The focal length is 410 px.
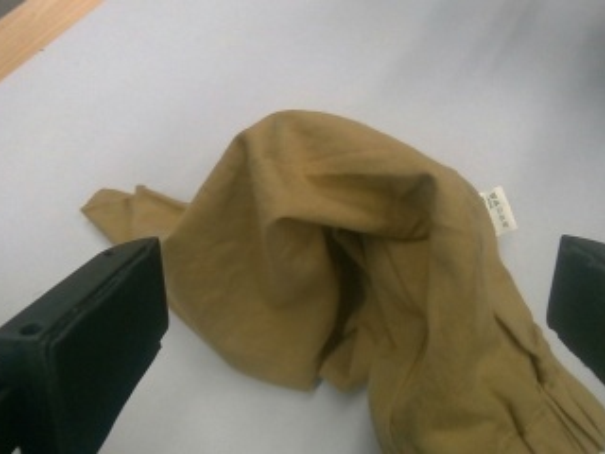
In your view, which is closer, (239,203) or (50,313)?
(50,313)

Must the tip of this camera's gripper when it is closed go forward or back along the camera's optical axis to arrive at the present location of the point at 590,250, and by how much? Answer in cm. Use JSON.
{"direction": "back", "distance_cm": 3.4}

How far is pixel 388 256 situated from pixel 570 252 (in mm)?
94

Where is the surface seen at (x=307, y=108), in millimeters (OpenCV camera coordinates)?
(4, -90, 314)

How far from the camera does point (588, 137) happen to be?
0.291 m

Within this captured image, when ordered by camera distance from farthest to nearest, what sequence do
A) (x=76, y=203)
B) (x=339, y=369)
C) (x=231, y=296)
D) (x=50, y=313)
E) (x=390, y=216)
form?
1. (x=76, y=203)
2. (x=339, y=369)
3. (x=231, y=296)
4. (x=390, y=216)
5. (x=50, y=313)

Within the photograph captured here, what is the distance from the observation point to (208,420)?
227mm

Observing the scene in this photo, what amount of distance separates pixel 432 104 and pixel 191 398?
0.856 ft

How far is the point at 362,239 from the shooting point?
0.182 meters

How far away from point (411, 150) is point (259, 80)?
0.684 ft

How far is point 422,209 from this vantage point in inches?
6.14

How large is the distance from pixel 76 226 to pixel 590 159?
0.361 meters

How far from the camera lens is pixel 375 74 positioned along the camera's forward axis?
0.325 meters

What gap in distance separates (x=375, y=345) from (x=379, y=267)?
2.17 inches

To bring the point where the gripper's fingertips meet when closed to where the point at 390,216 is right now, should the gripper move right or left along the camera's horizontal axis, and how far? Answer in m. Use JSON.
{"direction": "right", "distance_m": 0.022}

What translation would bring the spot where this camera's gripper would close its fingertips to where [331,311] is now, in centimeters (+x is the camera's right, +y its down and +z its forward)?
(0.2, 3.5, 9.5)

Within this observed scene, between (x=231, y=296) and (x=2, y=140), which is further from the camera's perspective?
(x=2, y=140)

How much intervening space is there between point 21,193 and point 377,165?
268 mm

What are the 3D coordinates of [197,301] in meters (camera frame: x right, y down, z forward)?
(-0.050, 0.036, 0.199)

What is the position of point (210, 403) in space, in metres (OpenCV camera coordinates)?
(-0.051, 0.099, 0.230)

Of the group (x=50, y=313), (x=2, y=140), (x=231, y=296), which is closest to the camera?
(x=50, y=313)

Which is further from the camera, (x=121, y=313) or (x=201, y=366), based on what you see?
(x=201, y=366)

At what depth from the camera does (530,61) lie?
12.74 inches

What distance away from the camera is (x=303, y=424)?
0.224 metres

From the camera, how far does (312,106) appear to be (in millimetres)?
314

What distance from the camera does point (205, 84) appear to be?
0.329 m

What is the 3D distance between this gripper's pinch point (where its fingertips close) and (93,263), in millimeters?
63
